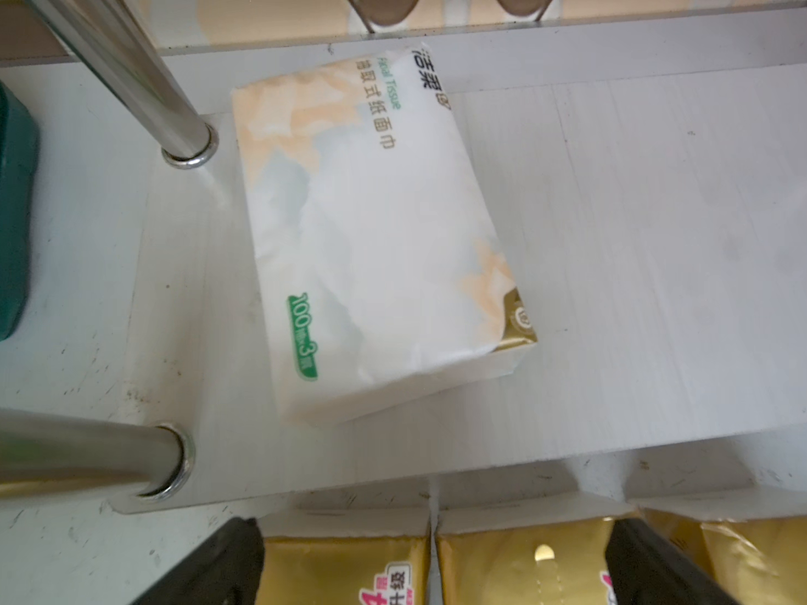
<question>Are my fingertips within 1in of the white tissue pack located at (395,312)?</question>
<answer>No</answer>
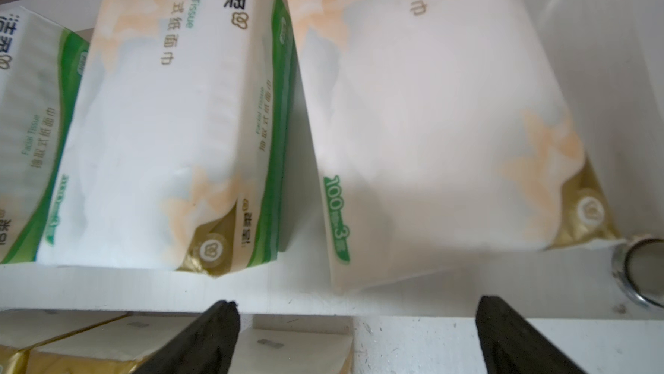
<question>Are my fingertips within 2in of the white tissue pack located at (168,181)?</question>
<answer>No</answer>
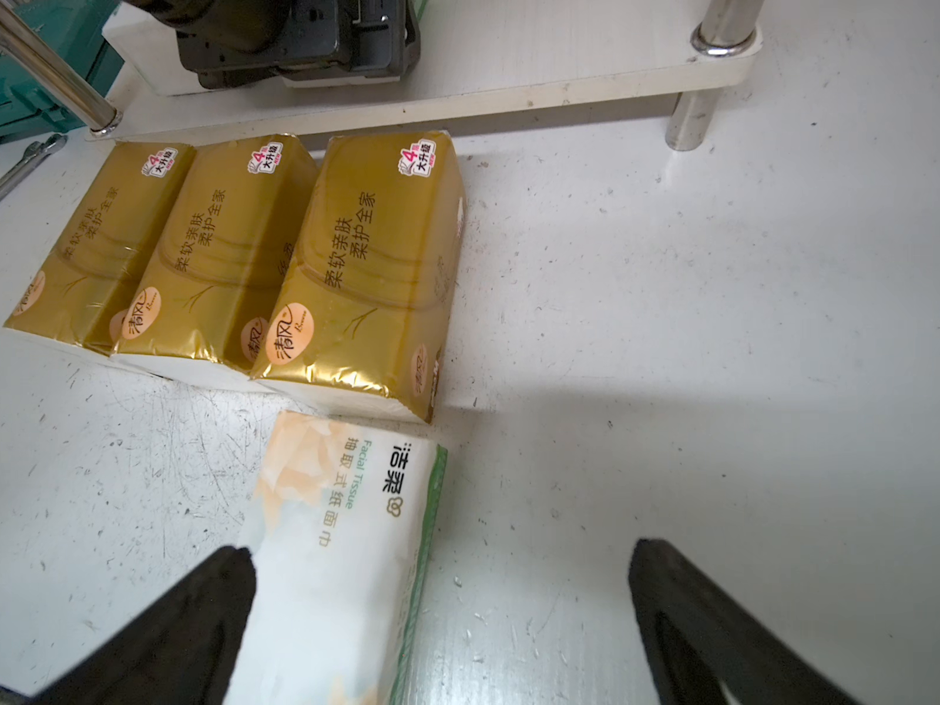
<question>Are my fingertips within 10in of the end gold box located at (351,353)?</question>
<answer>Yes</answer>
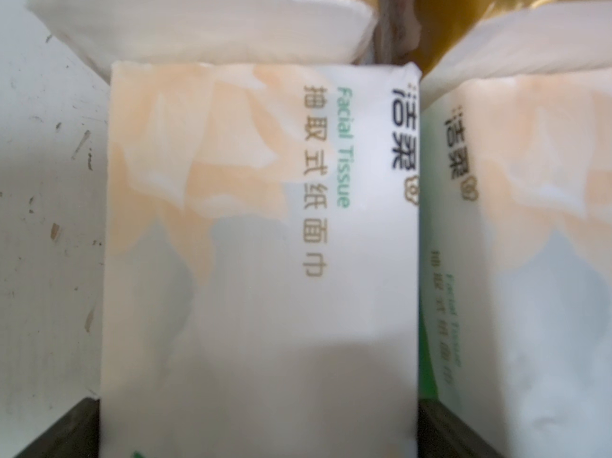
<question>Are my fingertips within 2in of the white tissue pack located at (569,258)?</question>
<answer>No</answer>
